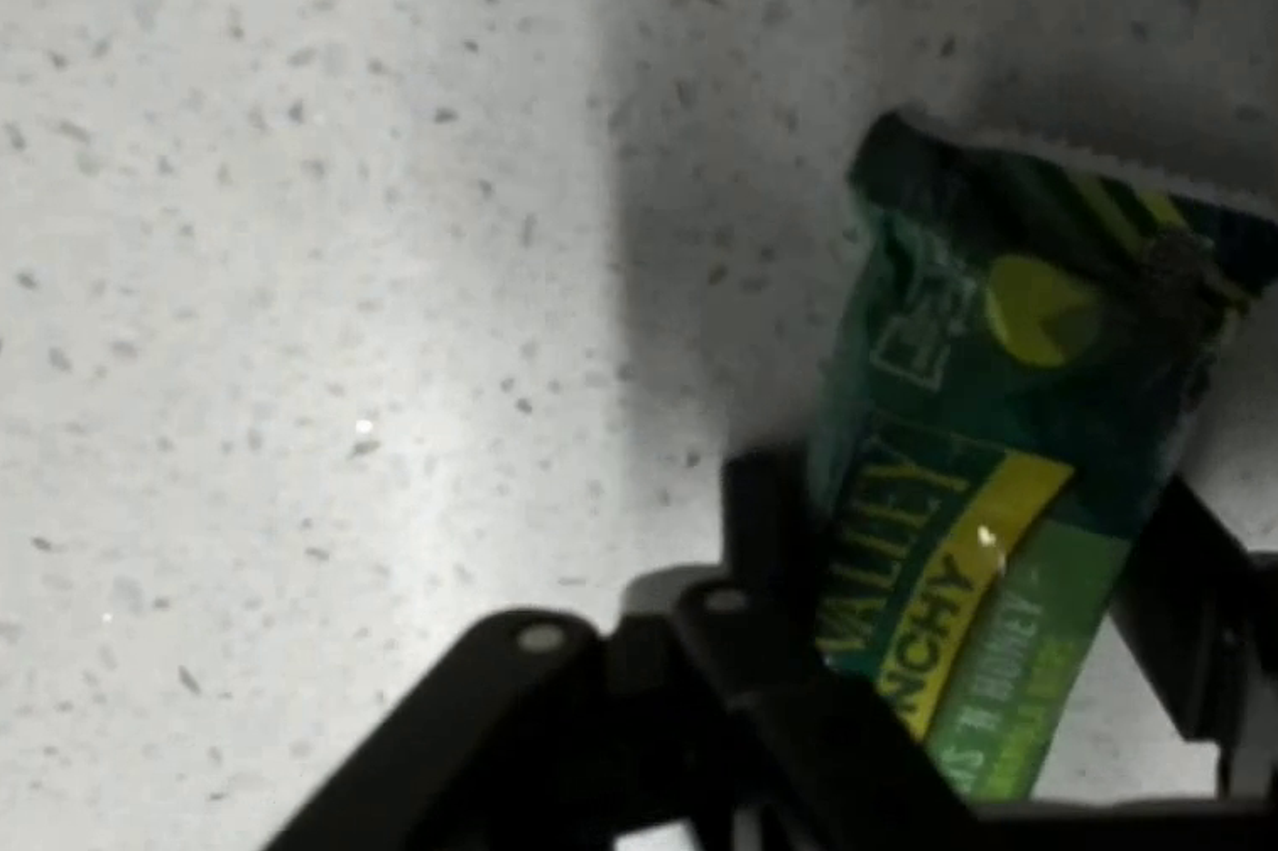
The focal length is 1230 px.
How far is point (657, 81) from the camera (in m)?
0.15
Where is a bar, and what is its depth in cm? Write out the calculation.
Location: (980, 478)
Endpoints: (828, 362), (1147, 521)
Apparent span = √((1147 − 828)² + (521 − 362)²) = 356 px
Real span ≈ 4.1 cm
Depth = focal length × real span ÷ apparent span = 1230 × 4.1 ÷ 356 = 14.2 cm
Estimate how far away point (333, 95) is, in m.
0.15
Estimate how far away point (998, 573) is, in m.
0.14
